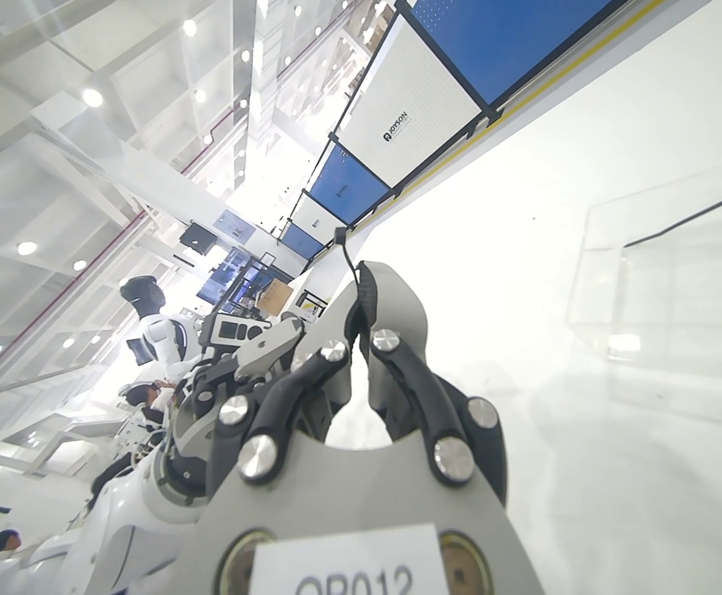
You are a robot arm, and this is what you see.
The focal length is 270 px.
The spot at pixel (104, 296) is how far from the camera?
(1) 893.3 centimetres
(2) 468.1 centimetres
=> (2)
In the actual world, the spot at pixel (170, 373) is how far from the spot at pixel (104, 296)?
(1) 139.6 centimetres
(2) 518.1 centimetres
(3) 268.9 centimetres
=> (2)
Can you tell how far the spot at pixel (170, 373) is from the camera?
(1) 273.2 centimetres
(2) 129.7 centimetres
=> (2)
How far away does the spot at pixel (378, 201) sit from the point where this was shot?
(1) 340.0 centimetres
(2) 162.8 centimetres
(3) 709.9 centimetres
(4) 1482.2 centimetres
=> (1)
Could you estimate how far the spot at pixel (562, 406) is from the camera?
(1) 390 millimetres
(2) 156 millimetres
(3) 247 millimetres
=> (2)
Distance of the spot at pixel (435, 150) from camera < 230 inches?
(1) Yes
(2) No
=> (1)
